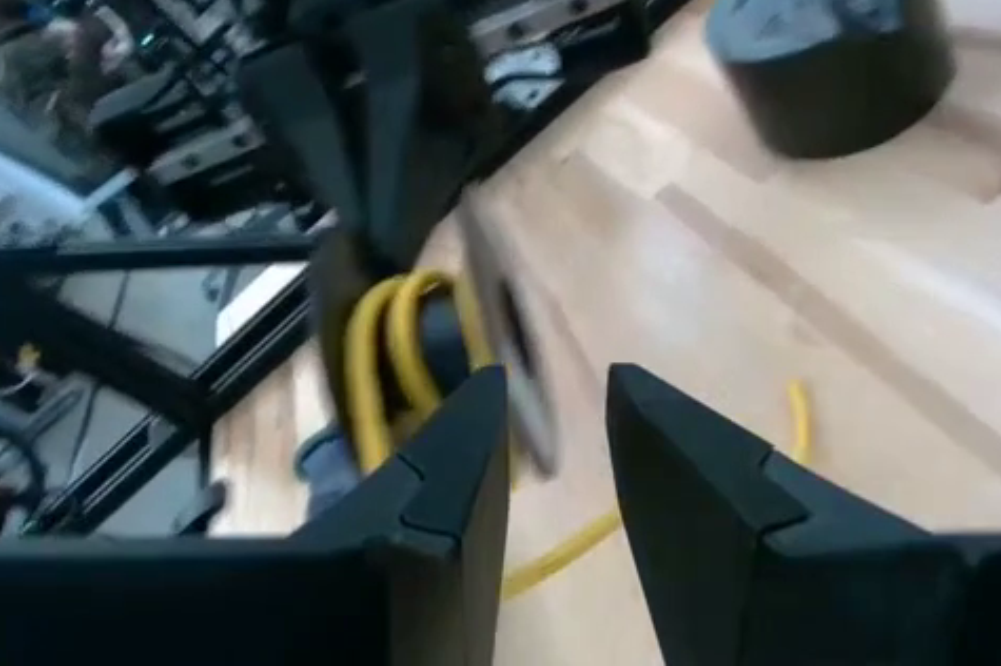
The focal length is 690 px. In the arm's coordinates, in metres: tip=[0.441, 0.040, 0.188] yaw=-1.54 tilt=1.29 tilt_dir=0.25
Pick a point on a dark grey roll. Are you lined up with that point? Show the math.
Dark grey roll: at (833, 24)
Where the gripper would land if it went straight down: below the image
Offset right in the image ≈ 0.097 m
Offset up in the image ≈ 0.238 m
Image right, in the arm's axes = (cos(yaw), sin(yaw)) = (cos(-1.54), sin(-1.54)) = (0.031, -1.000)
Image up, in the arm's axes = (-sin(yaw), cos(yaw)) = (1.000, 0.031)
Move = offset right × image right + offset up × image up = 0.097 × (0.031, -1.000) + 0.238 × (1.000, 0.031) = (0.241, -0.090) m
New position = tip + move = (0.441, 0.040) + (0.241, -0.090) = (0.682, -0.050) m
Distance to move = √(0.241² + (-0.090)²) = 0.257 m
Lined up (within 0.02 m)? 0.257 ≥ 0.02, so no
